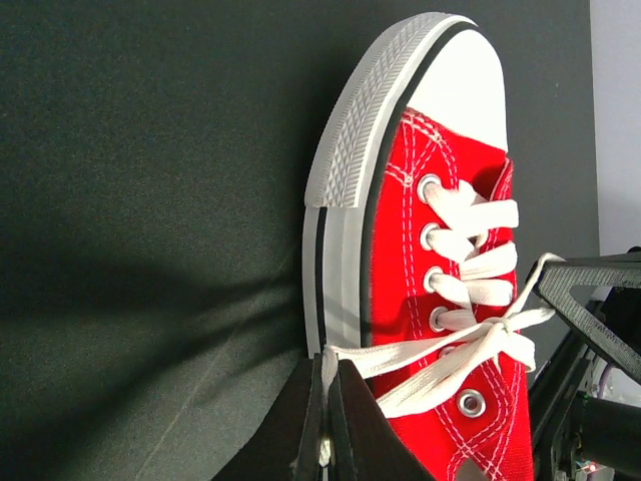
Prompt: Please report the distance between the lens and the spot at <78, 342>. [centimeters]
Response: Approximately 8.7 centimeters.

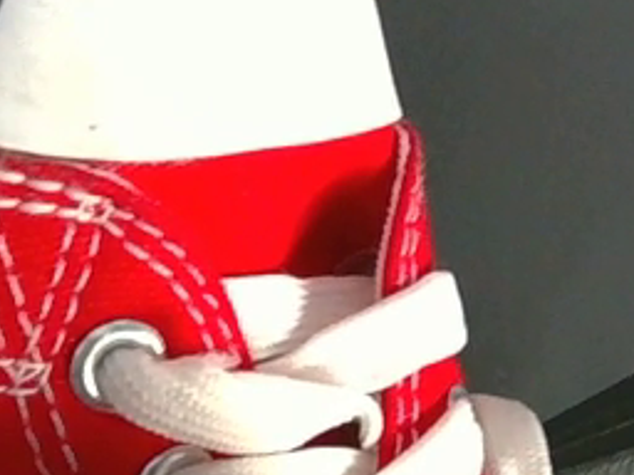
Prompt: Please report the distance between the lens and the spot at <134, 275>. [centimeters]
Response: Approximately 9.7 centimeters.

